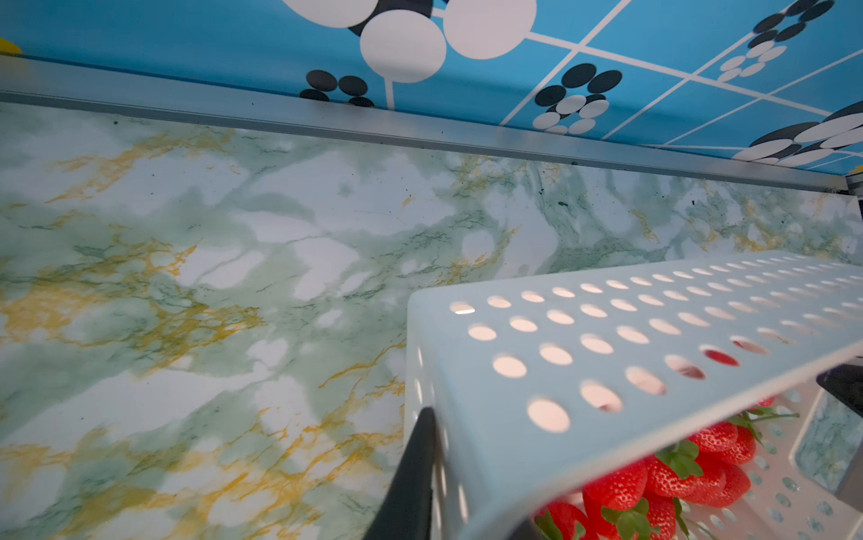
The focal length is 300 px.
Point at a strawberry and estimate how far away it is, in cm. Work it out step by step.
Location: (717, 437)
Edges: (698, 445), (736, 430)
Apparent size = √((736 - 698)² + (445 - 430)²) = 41 px
Real size ≈ 2.7 cm
Distance = focal length · real size / apparent size = 300 · 2.7 / 41 = 19.8 cm
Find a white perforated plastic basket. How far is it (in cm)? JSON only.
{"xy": [540, 415], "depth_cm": 7.2}
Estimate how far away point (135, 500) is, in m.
0.152
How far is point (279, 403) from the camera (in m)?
0.177
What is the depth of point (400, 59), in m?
0.195
